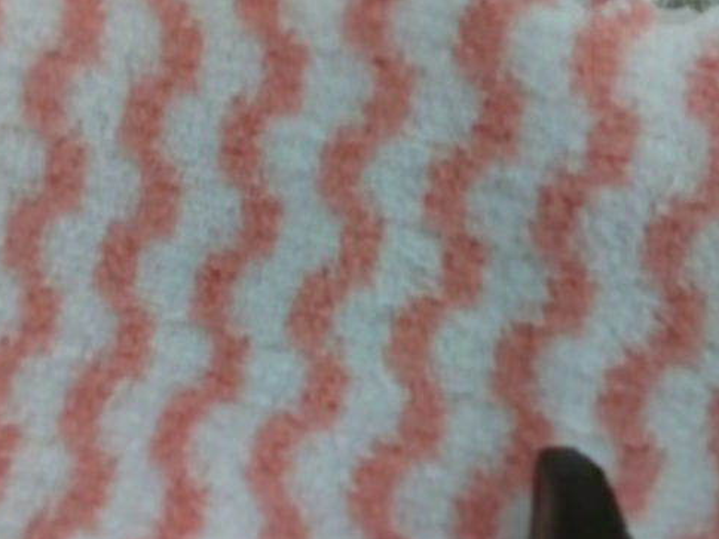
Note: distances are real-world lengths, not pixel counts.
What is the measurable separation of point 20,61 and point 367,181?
0.185ft

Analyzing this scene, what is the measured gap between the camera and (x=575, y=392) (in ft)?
0.443

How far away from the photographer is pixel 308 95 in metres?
0.133

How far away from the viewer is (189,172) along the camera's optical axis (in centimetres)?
13.6

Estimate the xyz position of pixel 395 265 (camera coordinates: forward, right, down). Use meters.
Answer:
(0.134, 0.005, -0.001)

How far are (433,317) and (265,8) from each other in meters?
0.051

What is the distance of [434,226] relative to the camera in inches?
5.40

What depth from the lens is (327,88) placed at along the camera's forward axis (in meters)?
0.133

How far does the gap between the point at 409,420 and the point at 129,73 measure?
0.066 meters

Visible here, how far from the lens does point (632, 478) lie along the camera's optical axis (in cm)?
13.3

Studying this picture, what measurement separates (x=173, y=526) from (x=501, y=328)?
0.059m

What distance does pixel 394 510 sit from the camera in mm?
131

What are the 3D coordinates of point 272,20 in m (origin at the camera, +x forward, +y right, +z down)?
(0.134, -0.013, -0.036)

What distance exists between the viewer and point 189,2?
136 mm

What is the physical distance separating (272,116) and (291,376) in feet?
0.126

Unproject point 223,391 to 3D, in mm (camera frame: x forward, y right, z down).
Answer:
(134, -20, 18)

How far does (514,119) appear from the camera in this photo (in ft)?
0.447
